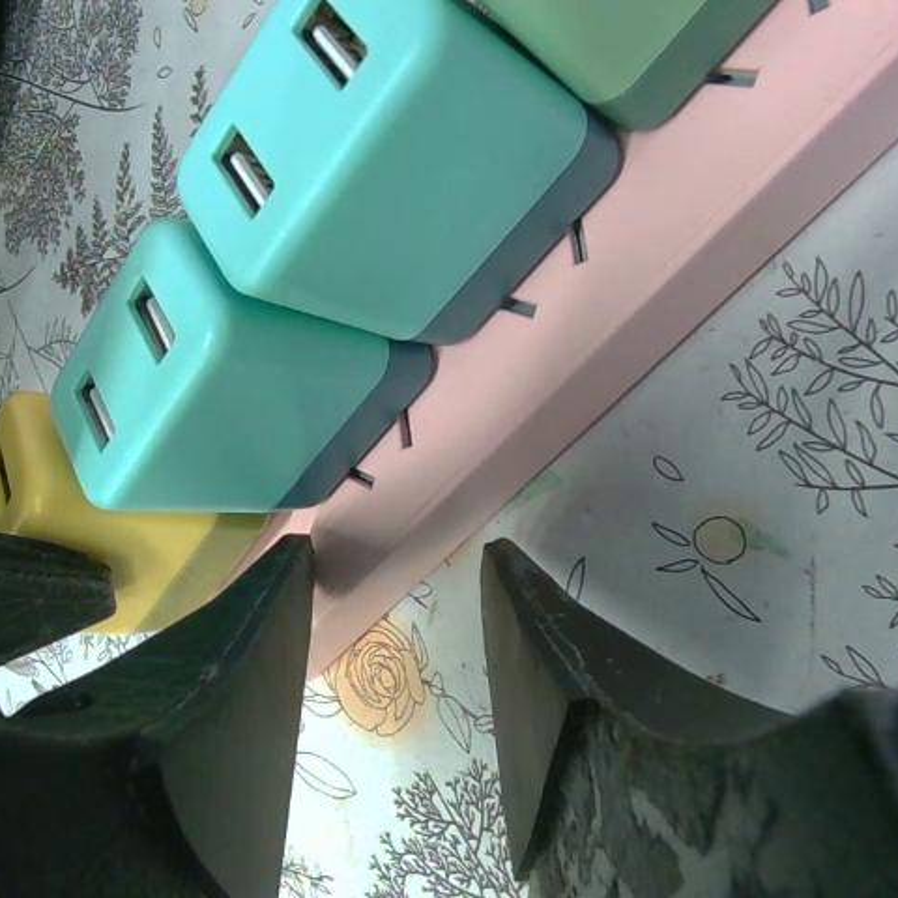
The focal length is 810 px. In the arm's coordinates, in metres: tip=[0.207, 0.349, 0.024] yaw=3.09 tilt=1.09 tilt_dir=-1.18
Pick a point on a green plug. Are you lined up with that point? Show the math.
Green plug: pixel (633, 45)
Going straight down, the gripper lands at: (398, 557)
Error right in the image ~ 0.059 m
Error up in the image ~ 0.063 m
Image right, in the arm's axes = (cos(yaw), sin(yaw)) = (cos(3.09), sin(3.09)) = (-0.999, 0.052)
Image up, in the arm's axes = (-sin(yaw), cos(yaw)) = (-0.052, -0.999)
Move = error right * image right + error up * image up = 0.059 * (-0.999, 0.052) + 0.063 * (-0.052, -0.999) = (-0.062, -0.060) m
Goal = tip + move = (0.207, 0.349) + (-0.062, -0.060) = (0.145, 0.289) m
Length of the move = sqrt((-0.062)**2 + (-0.060)**2) = 0.086 m
Lined up (within 0.02 m)? 0.086 >= 0.02, so no
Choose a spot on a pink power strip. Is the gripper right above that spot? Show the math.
Pink power strip: pixel (724, 208)
Going straight down, the gripper lands at: (398, 557)
Error right in the image ~ 0.063 m
Error up in the image ~ 0.048 m
Image right, in the arm's axes = (cos(yaw), sin(yaw)) = (cos(3.09), sin(3.09)) = (-0.999, 0.052)
Image up, in the arm's axes = (-sin(yaw), cos(yaw)) = (-0.052, -0.999)
Move = error right * image right + error up * image up = 0.063 * (-0.999, 0.052) + 0.048 * (-0.052, -0.999) = (-0.065, -0.045) m
Goal = tip + move = (0.207, 0.349) + (-0.065, -0.045) = (0.142, 0.304) m
Length of the move = sqrt((-0.065)**2 + (-0.045)**2) = 0.079 m
Lined up (within 0.02 m)? 0.079 >= 0.02, so no
